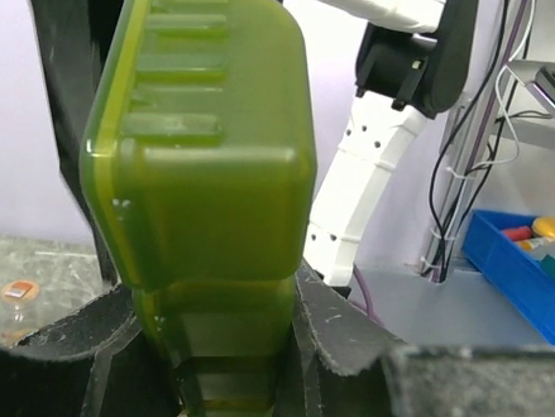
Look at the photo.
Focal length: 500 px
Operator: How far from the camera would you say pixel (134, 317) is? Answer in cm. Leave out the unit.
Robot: 8.7
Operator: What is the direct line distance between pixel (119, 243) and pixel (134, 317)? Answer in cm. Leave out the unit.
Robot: 2.7
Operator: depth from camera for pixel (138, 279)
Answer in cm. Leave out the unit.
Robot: 7.1
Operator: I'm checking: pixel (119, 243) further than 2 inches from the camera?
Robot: Yes
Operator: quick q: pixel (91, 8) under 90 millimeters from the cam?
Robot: No
